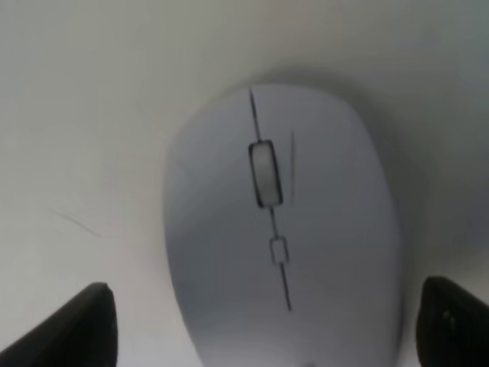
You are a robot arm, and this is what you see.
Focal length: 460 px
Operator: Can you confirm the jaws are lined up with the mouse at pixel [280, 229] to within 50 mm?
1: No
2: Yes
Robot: 2
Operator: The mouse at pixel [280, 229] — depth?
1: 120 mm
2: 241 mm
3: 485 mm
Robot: 1
